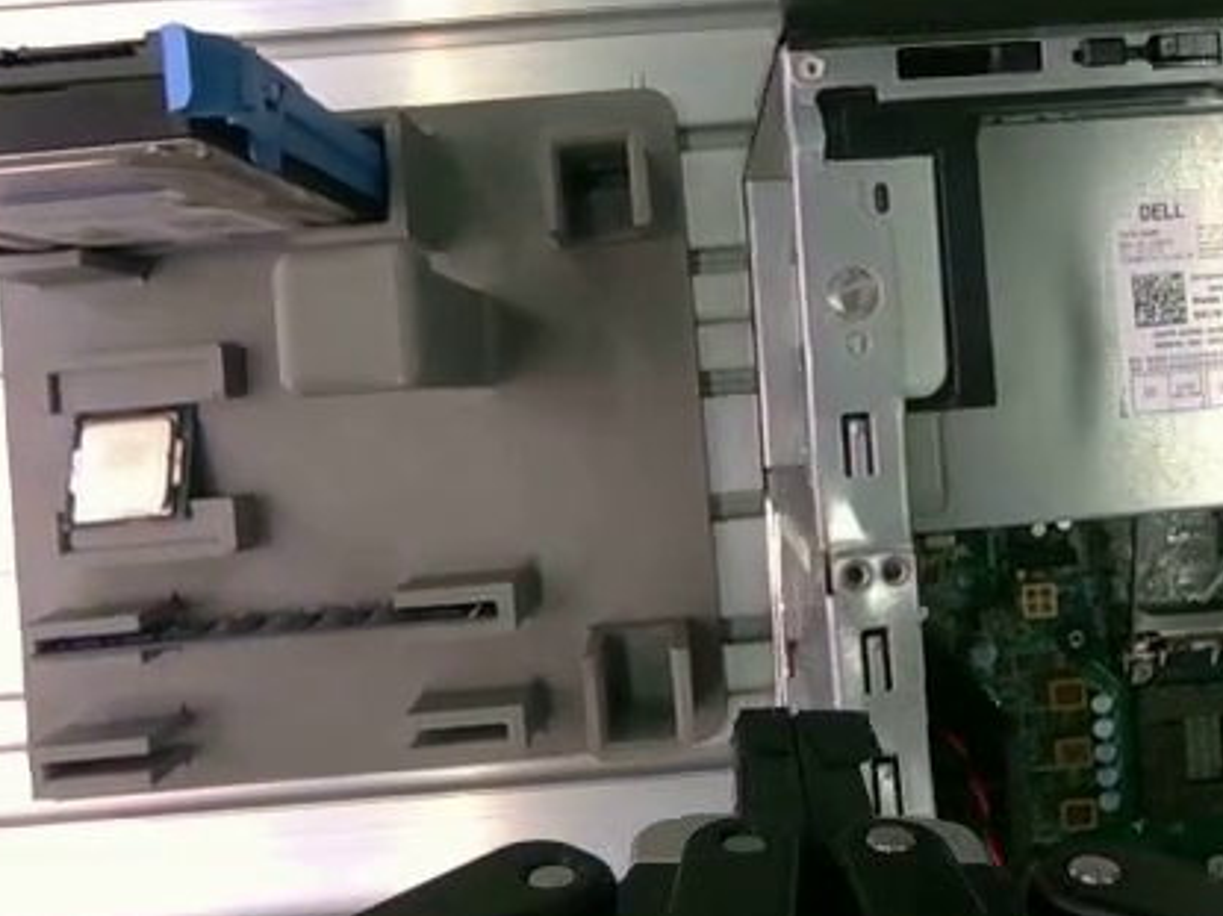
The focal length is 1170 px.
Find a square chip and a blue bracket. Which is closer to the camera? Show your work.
Square chip: at (1203, 734), depth ≈ 35.8 cm
Blue bracket: at (219, 80), depth ≈ 22.0 cm
Depths: 22.0 < 35.8
Answer: blue bracket
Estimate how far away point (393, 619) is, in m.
0.348
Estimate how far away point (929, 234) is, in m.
0.209
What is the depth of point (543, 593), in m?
0.367
